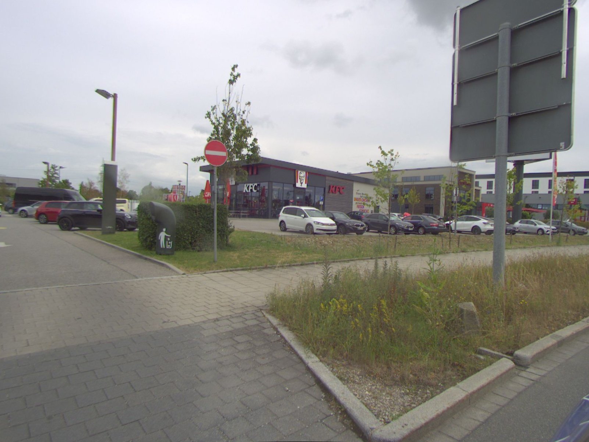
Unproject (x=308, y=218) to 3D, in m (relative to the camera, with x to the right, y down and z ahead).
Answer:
(0.86, -0.13, 21.77)

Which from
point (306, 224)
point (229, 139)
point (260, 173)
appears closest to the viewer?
point (229, 139)

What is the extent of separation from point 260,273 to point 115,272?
2.89 m

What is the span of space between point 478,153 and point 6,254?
1168 centimetres

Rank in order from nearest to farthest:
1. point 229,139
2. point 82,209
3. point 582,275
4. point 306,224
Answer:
point 582,275
point 229,139
point 82,209
point 306,224

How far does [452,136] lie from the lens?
8.72 m

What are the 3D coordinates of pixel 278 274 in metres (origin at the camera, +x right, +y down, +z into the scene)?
(-0.35, 1.10, 7.81)

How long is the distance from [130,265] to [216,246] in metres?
3.65

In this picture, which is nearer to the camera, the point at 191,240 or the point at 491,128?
the point at 491,128

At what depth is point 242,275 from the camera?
24.8ft

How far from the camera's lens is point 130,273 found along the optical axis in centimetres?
731

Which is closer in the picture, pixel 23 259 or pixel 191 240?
pixel 23 259

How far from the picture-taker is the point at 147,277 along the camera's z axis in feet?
22.9

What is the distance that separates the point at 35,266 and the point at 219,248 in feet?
15.9

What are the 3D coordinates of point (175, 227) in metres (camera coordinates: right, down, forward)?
(-3.21, 0.16, 9.95)

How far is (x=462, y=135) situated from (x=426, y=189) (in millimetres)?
57852

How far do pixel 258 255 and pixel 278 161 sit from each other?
1248 inches

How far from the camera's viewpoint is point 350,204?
162 feet

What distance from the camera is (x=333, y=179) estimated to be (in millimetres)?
47211

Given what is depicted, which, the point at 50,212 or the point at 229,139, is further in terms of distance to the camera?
the point at 50,212

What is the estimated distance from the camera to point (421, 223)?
89.7 ft

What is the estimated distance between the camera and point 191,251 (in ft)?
34.4

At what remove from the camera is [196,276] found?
289 inches
